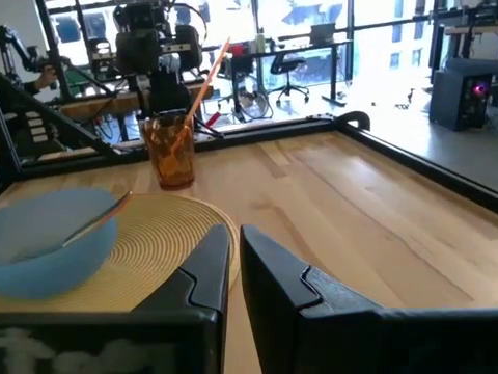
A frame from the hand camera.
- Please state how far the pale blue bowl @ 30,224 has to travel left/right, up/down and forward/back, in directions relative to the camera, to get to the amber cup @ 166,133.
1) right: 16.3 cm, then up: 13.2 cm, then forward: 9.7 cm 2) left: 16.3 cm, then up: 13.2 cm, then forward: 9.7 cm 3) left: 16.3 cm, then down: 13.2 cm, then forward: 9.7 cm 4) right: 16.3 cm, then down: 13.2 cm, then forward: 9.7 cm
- 1
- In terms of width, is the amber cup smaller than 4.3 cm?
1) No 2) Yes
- 1
